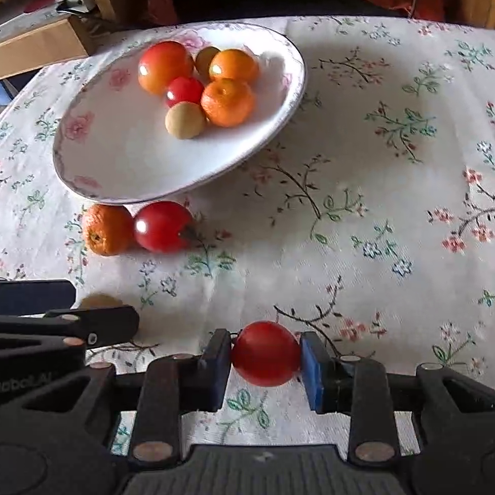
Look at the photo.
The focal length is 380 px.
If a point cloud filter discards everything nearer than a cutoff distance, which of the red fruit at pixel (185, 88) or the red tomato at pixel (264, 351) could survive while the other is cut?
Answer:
the red fruit
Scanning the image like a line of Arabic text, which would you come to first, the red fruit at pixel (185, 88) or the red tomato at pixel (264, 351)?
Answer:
the red tomato
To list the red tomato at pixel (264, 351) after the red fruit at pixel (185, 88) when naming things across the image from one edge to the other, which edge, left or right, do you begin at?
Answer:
left
